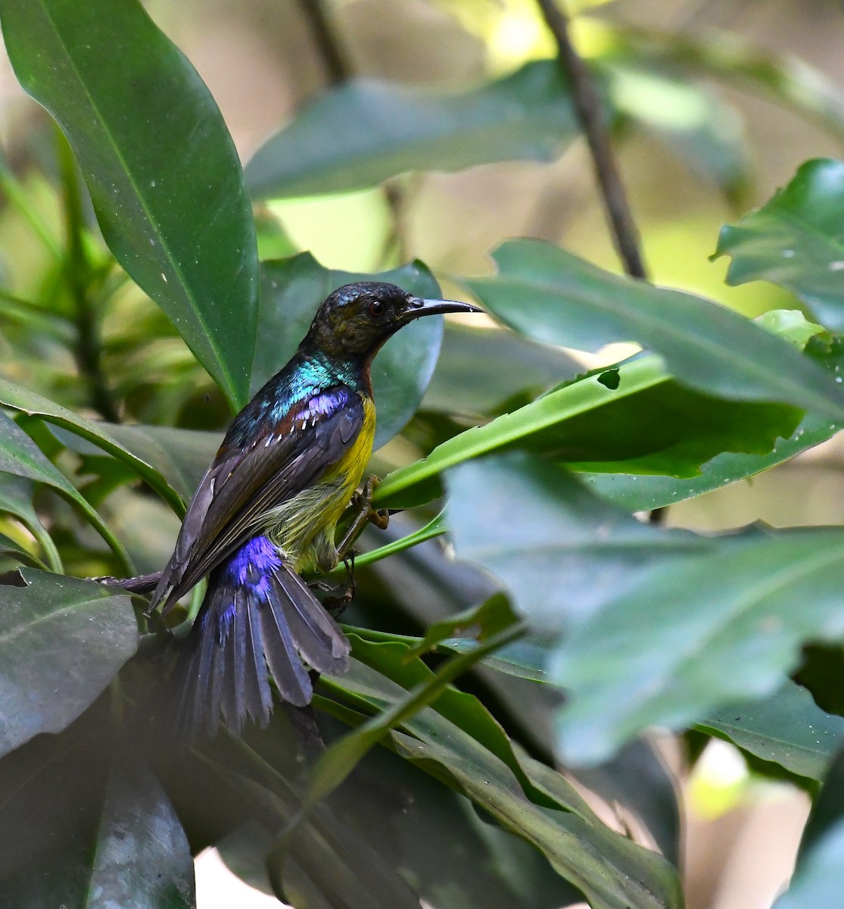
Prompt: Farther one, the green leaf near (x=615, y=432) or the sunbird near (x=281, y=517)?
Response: That's the sunbird.

